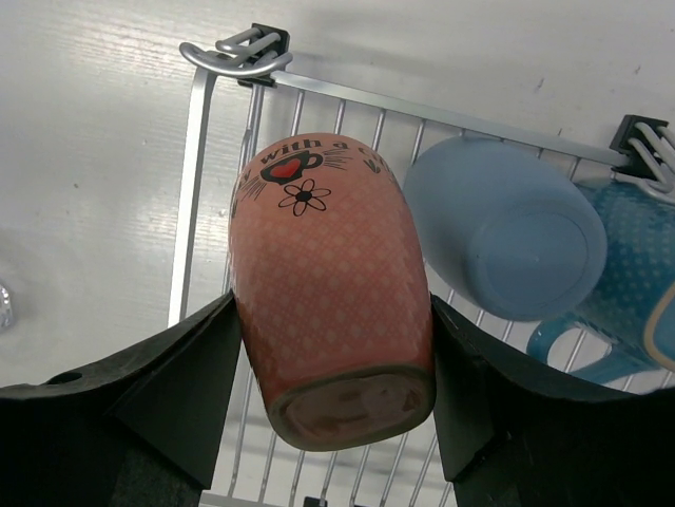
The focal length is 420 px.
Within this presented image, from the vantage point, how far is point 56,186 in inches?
11.83

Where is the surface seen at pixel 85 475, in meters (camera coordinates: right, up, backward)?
(-0.040, -0.035, -0.063)

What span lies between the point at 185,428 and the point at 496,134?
0.639ft

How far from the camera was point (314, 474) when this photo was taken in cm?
37.7

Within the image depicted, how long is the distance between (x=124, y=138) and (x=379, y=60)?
0.184 m

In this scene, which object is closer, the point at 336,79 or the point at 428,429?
the point at 336,79

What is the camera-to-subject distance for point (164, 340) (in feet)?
0.322

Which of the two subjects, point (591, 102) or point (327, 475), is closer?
point (591, 102)

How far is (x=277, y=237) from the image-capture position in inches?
4.55

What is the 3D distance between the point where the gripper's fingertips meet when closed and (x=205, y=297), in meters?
0.205

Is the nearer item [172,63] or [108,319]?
[172,63]

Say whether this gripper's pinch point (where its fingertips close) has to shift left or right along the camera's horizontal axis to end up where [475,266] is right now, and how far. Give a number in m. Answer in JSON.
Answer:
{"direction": "right", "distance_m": 0.053}

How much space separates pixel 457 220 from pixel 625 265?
7.7 cm

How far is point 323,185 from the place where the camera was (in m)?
0.125

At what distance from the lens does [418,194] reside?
21.3cm

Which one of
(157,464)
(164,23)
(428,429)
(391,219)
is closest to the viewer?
(157,464)

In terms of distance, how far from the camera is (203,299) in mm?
326

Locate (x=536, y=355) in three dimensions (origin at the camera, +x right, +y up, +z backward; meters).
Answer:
(0.118, -0.064, -0.255)

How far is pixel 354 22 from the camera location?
0.864 ft

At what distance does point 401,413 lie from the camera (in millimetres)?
113

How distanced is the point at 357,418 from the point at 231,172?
0.225 meters

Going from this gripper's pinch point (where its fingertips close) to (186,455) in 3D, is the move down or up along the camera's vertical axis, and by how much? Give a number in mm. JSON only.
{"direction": "down", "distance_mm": 29}

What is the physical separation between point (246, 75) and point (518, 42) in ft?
0.630

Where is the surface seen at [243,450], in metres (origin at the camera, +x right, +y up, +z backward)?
(-0.093, -0.179, -0.371)

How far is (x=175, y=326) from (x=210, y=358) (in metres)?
0.013

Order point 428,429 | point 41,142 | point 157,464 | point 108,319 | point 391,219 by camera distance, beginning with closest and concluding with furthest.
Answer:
point 157,464 → point 391,219 → point 41,142 → point 108,319 → point 428,429

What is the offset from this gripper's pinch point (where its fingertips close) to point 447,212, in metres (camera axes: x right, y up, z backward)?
(0.048, 0.034, -0.023)
